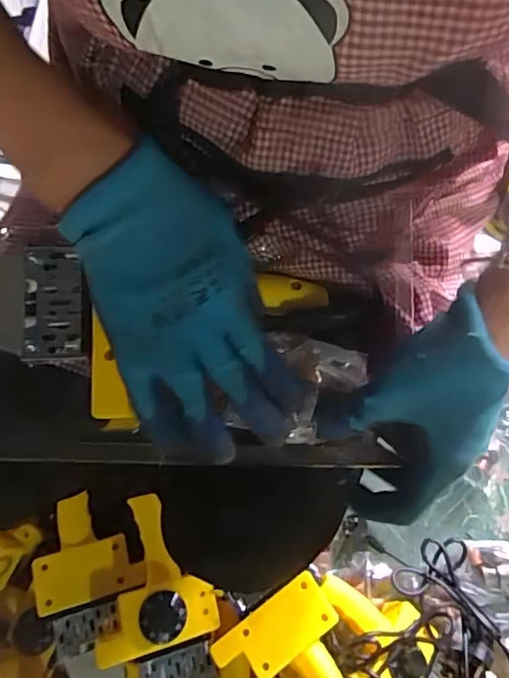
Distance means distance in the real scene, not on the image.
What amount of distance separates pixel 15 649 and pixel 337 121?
26.16 inches

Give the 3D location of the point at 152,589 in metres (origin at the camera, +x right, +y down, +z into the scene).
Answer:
(-0.107, 0.267, 0.578)

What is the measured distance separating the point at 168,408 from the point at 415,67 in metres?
0.21

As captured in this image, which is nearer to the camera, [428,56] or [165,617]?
[428,56]

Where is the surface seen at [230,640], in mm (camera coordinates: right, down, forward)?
(-23, 310, 554)

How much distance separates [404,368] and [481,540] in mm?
527

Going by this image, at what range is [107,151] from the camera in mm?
288

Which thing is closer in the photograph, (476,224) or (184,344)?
(184,344)

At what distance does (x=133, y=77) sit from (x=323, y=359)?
0.20 metres

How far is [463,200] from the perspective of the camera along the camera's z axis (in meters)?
0.40

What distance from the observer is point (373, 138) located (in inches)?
11.56

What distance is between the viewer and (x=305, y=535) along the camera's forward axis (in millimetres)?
369

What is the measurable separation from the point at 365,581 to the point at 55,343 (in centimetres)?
51.9

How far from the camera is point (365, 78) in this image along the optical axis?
21.7cm

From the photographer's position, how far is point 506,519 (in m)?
0.70

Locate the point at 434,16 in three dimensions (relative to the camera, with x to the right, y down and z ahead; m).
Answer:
(0.065, -0.116, 0.183)

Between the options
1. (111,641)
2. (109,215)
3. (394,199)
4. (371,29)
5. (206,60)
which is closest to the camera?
(371,29)

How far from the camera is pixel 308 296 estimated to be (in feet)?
1.16

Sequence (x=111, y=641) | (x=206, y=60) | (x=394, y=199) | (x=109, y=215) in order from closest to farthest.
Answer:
1. (x=206, y=60)
2. (x=109, y=215)
3. (x=394, y=199)
4. (x=111, y=641)

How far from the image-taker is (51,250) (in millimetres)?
365

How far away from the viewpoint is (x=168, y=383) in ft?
1.00

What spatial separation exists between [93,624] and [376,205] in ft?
1.80

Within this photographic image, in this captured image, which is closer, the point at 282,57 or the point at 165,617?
the point at 282,57
